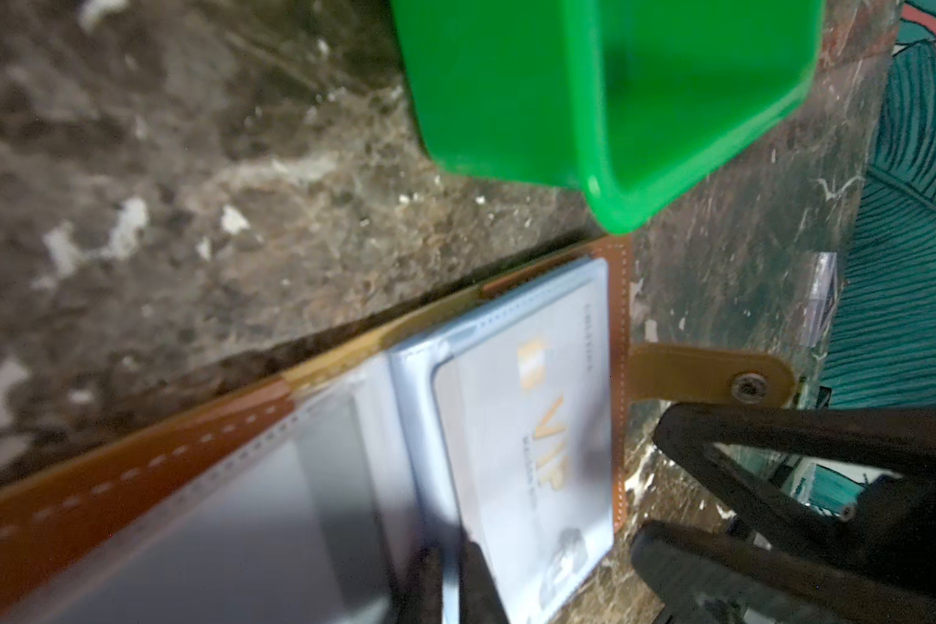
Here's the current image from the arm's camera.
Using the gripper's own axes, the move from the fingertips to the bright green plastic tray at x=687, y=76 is 64 mm to the right, 95 mm up and 59 mm forward.
